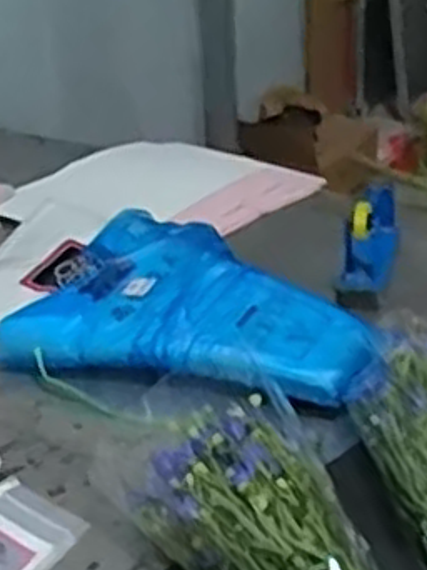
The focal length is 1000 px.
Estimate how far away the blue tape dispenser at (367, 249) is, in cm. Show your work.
Edge pixels: (377, 183), (363, 301)
True size ≈ 17.1 cm
Size in pixels = √((377 − 363)² + (301 − 183)²) = 119 px
Distance = focal length × true size / size in pixels = 1000 × 17.1 / 119 = 143.7 cm
